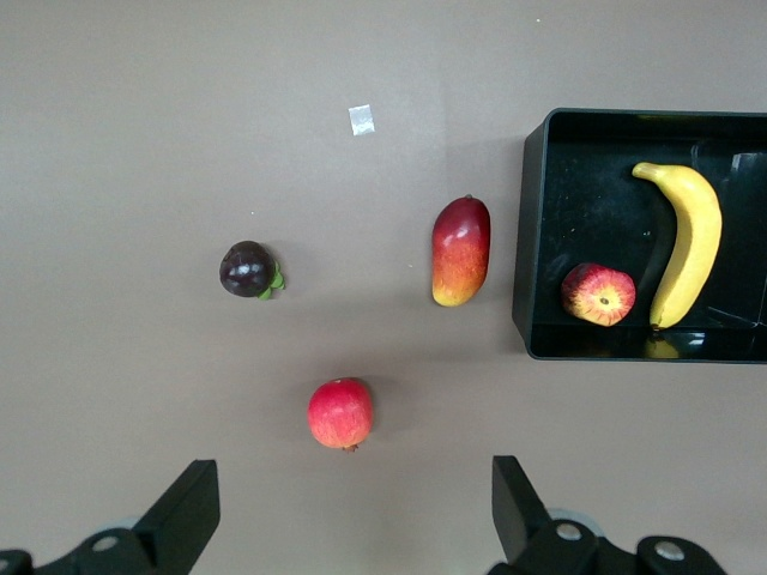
[request] What is the fingertip distance to the apple, in cm? Return JSON.
[reply] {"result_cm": 39.9}
[request] how far up or down should you move the gripper, in its own frame, to line up on the box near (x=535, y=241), in cm? Return JSON. Positive means down.
[reply] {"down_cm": -8.6}
[request] Looking at the gripper, is the box off to its left or its right? Return JSON.
[reply] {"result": "right"}
[request] Does reaching the red pomegranate mean moving the hand left or right? Return JSON.
[reply] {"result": "left"}
[request] Are the gripper fingertips closer than 90 cm to the small pale scrap? Return JSON.
[reply] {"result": true}
[request] camera view, up or down, to get the fingers pointed at the dark purple fruit
Return JSON.
[reply] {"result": "up"}
[request] If I want the fingers aimed exactly at the red-yellow mango, how do I shift them without going forward, in cm? Return JSON. Count right and down as positive.
[reply] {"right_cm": 8.8, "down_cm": -7.7}
